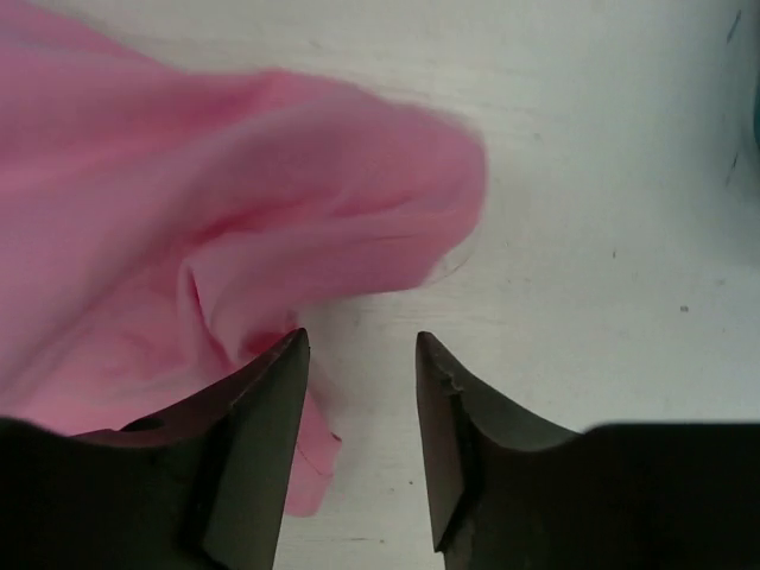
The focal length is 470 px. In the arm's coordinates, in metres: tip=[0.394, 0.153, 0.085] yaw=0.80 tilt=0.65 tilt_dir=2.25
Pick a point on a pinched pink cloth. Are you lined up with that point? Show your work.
Pinched pink cloth: at (181, 208)
Spot straight below the gripper: (354, 296)
Offset right in the picture ≈ -0.062 m
Offset up in the picture ≈ 0.041 m
Picture right, in the arm's axes = (cos(yaw), sin(yaw)) = (cos(0.80), sin(0.80)) = (0.697, 0.717)
Picture up, in the arm's axes = (-sin(yaw), cos(yaw)) = (-0.717, 0.697)
Move = offset right · picture right + offset up · picture up = -0.062 · (0.697, 0.717) + 0.041 · (-0.717, 0.697) = (-0.073, -0.016) m
Target = tip + move = (0.394, 0.153) + (-0.073, -0.016) = (0.321, 0.137) m
Distance to move = √((-0.073)² + (-0.016)²) = 0.075 m
Lined up (within 0.02 m)? 0.075 ≥ 0.02, so no
